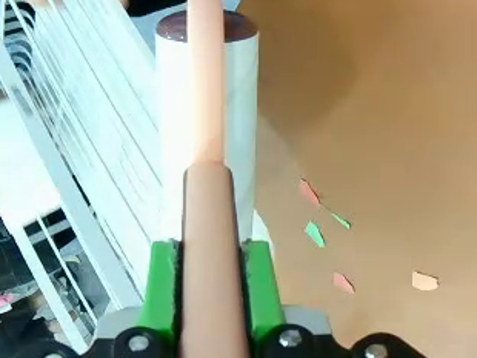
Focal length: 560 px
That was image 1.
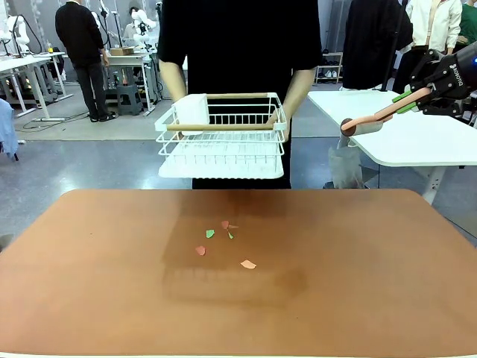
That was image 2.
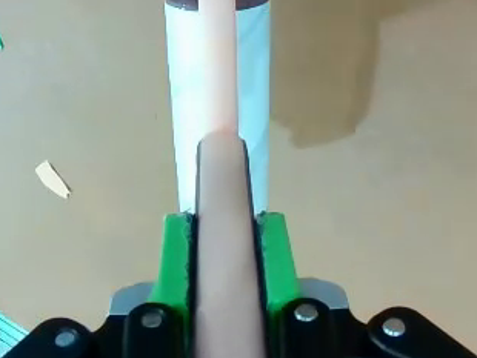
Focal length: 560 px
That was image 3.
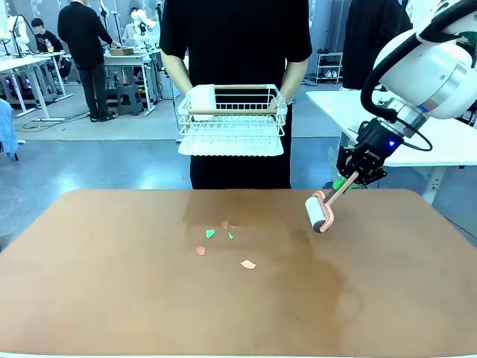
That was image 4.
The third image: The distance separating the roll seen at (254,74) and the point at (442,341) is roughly 118 millimeters.
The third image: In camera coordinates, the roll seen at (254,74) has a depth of 194 millimeters.
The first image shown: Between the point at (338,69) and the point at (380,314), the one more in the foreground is the point at (338,69).
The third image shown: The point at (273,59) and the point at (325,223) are 96 millimeters apart.
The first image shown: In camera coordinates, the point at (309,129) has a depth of 628 millimeters.
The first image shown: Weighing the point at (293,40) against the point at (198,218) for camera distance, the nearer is the point at (198,218).
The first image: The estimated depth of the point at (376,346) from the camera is 110 millimeters.
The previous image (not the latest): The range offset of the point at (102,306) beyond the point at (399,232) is 169 millimeters.
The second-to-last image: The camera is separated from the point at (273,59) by 281 millimeters.
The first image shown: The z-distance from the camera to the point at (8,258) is 2116 millimeters.
